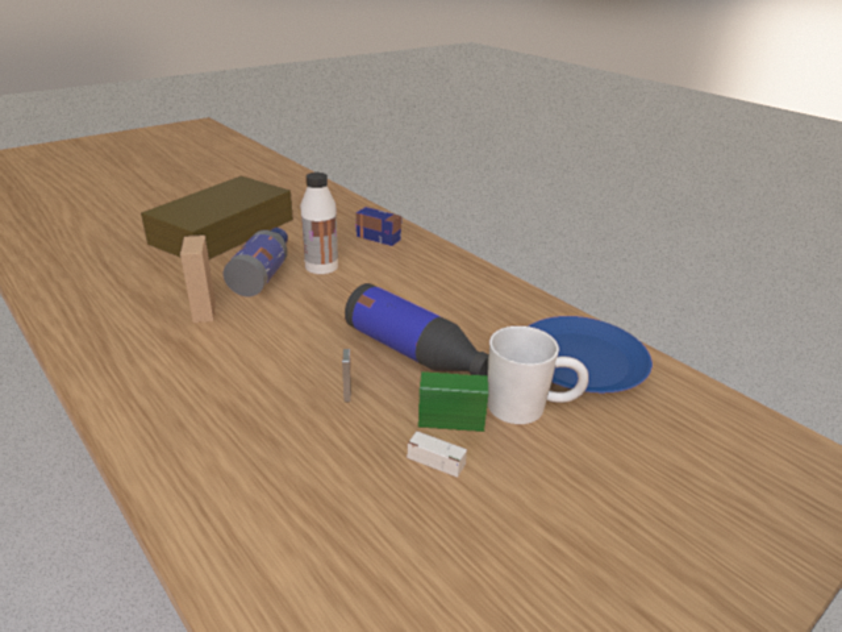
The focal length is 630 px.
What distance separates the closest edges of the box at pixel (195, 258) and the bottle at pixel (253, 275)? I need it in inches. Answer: 0.9
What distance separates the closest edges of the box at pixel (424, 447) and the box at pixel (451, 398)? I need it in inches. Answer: 1.1
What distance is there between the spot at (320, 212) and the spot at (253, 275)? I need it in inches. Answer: 5.1
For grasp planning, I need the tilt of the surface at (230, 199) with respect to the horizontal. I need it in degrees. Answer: 0
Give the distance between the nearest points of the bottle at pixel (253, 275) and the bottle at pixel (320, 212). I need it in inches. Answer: 0.9
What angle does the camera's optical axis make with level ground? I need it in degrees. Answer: 32
